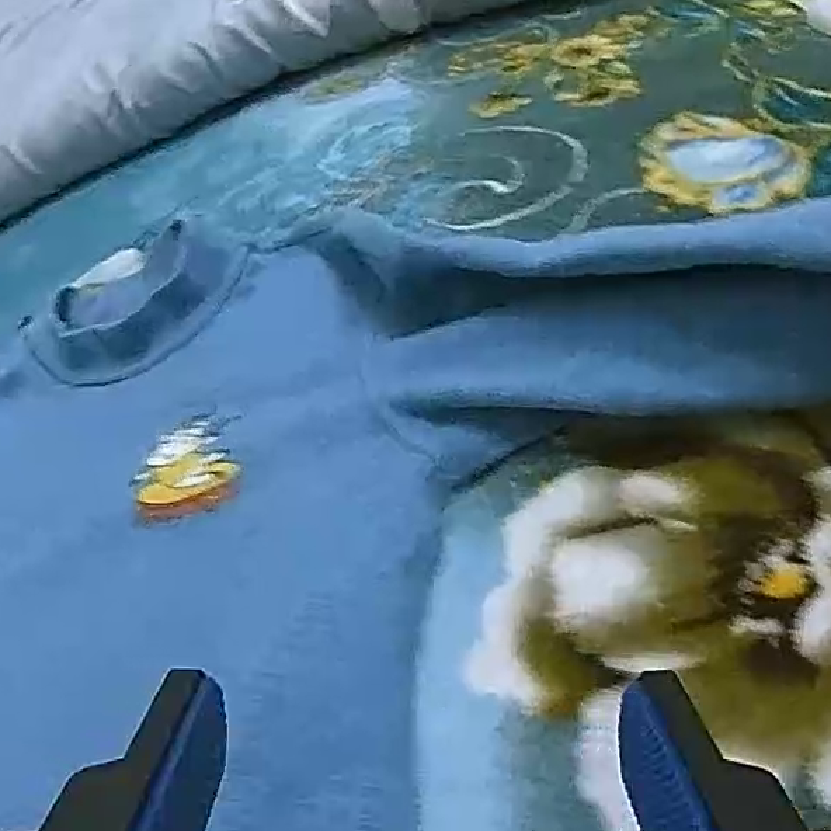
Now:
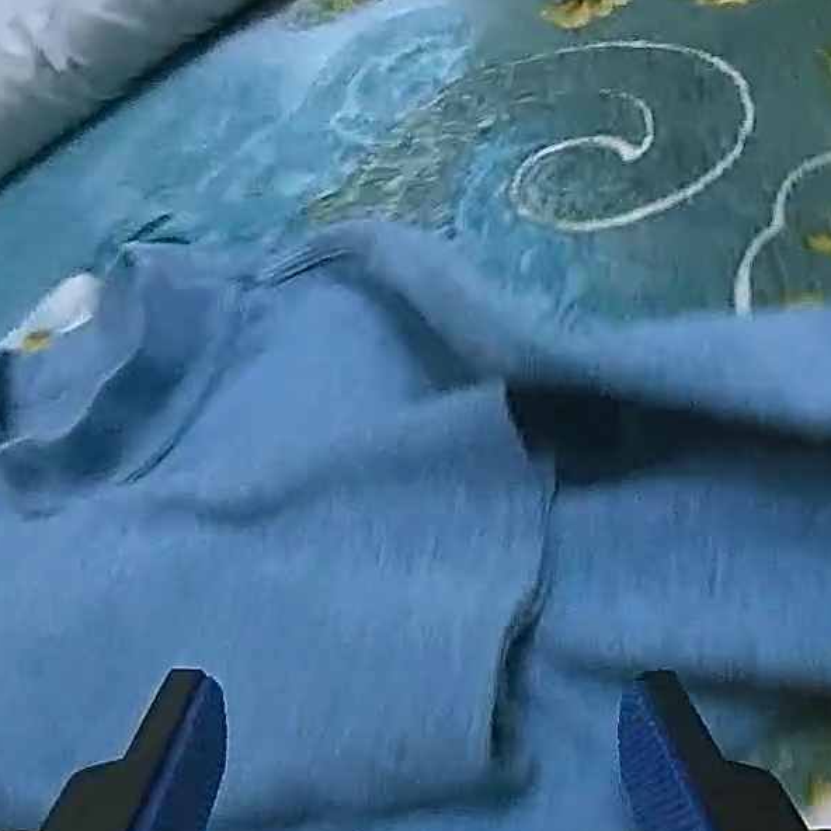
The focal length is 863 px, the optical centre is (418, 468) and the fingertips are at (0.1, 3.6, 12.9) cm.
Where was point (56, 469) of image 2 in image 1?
[106, 352]
